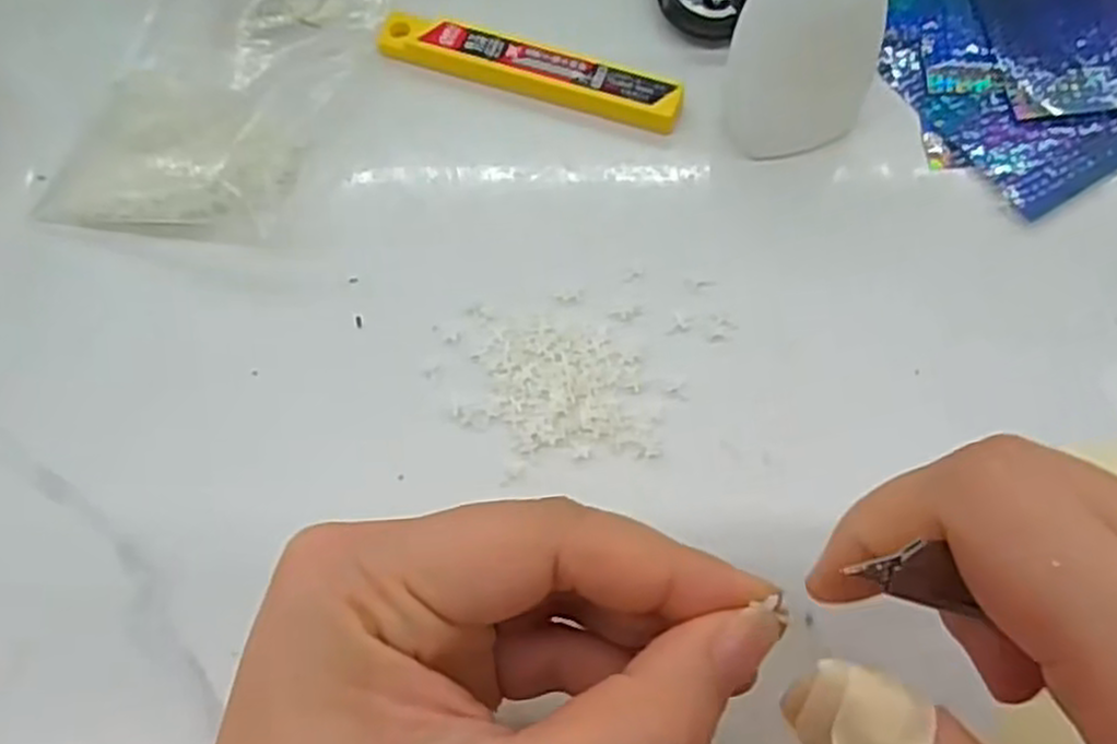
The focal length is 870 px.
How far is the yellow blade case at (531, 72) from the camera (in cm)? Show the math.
Opposite edges: (380, 29), (680, 111)
Actual size ≈ 10.1 cm
Size in the image = sqrt((680 - 380)^2 + (111 - 29)^2) = 311 px
Distance from the camera = focal length * actual size / size in the image = 870 * 10.1 / 311 = 28.3 cm
